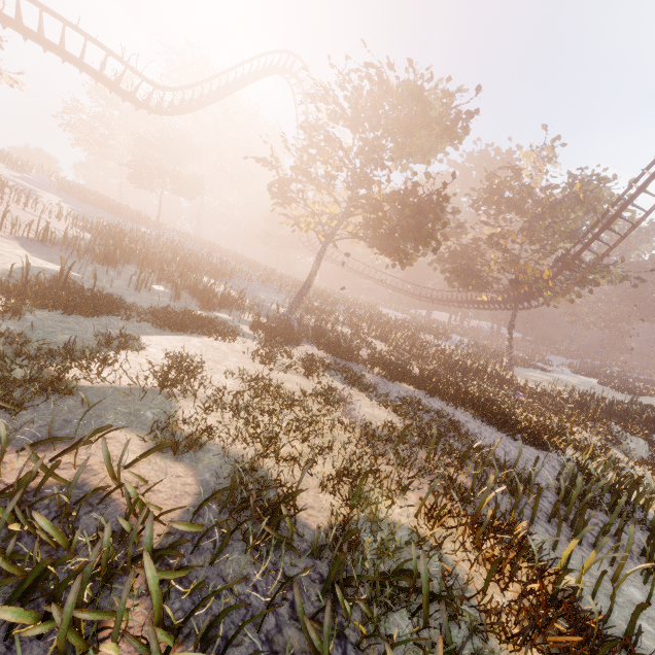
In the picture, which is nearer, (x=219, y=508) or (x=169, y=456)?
(x=219, y=508)

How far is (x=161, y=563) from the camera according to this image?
3.61m

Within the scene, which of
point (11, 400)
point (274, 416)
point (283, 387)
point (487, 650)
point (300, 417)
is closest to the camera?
point (487, 650)

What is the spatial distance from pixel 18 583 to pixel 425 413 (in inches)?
431

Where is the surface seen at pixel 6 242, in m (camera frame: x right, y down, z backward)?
(-12.81, -3.38, -13.19)

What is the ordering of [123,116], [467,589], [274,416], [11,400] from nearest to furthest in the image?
[467,589] < [11,400] < [274,416] < [123,116]

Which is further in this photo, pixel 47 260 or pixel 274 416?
pixel 47 260

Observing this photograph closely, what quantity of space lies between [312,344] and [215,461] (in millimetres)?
10691

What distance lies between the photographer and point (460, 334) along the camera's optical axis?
59230 mm

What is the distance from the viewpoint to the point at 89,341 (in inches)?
334

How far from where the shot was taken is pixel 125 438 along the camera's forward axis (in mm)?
5466

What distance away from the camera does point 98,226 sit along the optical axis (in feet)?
68.8

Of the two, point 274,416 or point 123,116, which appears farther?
point 123,116

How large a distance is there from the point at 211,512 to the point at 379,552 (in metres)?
2.34

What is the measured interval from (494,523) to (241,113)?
6020 centimetres

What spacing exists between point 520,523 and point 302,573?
463cm

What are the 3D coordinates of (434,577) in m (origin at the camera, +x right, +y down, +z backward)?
(1.50, 3.51, -4.60)

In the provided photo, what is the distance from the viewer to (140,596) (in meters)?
3.22

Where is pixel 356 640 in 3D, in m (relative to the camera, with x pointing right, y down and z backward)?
(0.31, 3.29, -3.45)

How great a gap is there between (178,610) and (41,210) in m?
23.5

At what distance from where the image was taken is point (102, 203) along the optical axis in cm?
3288

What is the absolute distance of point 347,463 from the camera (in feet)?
21.5

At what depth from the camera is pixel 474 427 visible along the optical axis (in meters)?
11.9
